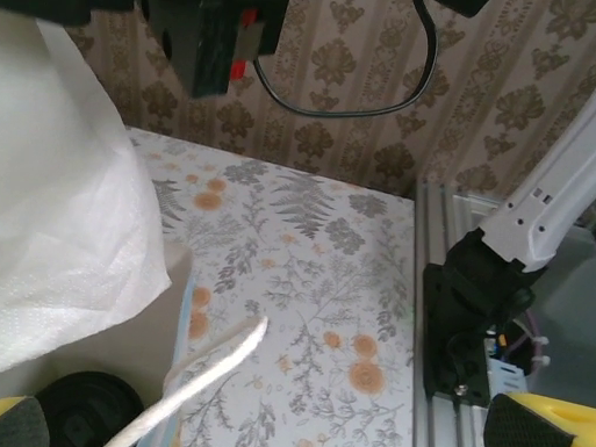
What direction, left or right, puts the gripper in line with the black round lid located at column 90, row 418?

left

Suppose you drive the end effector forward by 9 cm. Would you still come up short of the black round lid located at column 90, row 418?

Yes.

